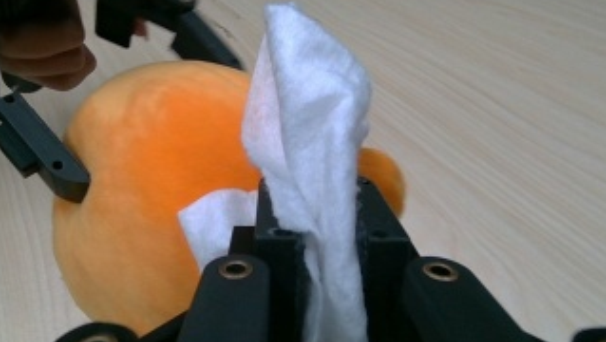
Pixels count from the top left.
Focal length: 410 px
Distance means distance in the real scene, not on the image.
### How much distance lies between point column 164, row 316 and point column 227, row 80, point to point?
about 69 millimetres

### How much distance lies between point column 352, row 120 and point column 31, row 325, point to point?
about 198 millimetres

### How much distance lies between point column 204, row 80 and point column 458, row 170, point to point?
about 192 millimetres

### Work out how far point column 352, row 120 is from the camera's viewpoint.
about 83 millimetres

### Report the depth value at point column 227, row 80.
about 124 millimetres

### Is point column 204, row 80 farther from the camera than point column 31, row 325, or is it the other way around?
point column 31, row 325

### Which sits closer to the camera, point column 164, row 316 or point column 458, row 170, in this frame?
point column 164, row 316

